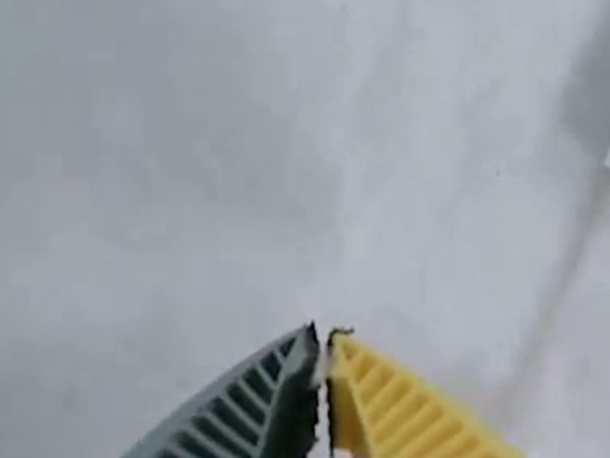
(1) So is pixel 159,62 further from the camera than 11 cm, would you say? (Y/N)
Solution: Y.
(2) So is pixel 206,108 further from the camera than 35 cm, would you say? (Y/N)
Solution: N.
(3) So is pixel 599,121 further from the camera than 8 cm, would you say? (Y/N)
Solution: Y.
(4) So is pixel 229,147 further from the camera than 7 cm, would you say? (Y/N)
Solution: Y.
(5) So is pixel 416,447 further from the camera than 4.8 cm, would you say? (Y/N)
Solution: Y.
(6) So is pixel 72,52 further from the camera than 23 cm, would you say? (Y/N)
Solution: N.
